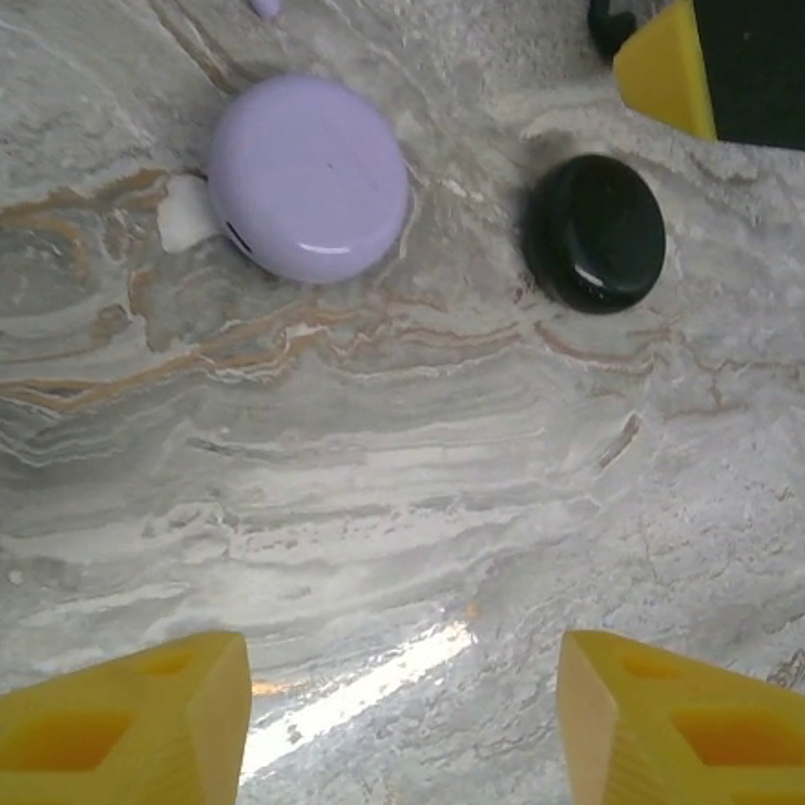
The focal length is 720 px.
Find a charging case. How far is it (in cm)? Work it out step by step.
Position in the image: (307, 170)
Edge pixels: (308, 77), (308, 282)
Apparent size = 282 − 77 = 205 px
Real size ≈ 4.9 cm
Depth = focal length × real size ÷ apparent size = 720 × 4.9 ÷ 205 = 17.2 cm
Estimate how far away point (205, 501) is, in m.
0.168
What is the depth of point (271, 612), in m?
0.174
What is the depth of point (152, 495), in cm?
16.2
